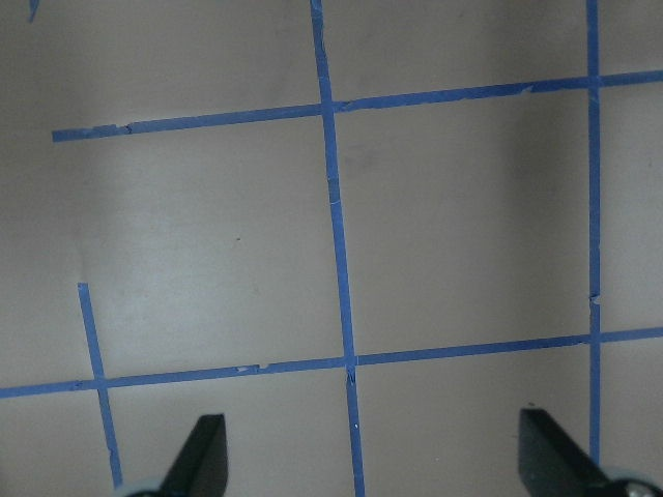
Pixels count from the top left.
distance from camera to the surface at (281,457)? Measure in centimeters. A rough figure will do. Return JSON. -> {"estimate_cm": 49}
The surface at (483,384) is how far from the camera? Measure in centimeters. A rough figure will do. Return JSON. -> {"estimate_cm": 48}
How far into the scene is the surface at (353,100), counting from the camera? Measure in centimeters. A rough figure will do. Return JSON. -> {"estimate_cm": 43}
what depth is the surface at (198,139) at
Measure in centimeters. A rough figure will do. Return JSON. -> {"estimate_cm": 44}
What depth does the camera see the surface at (408,231) at? Measure in centimeters. A rough figure will do. Return JSON. -> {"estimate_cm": 45}
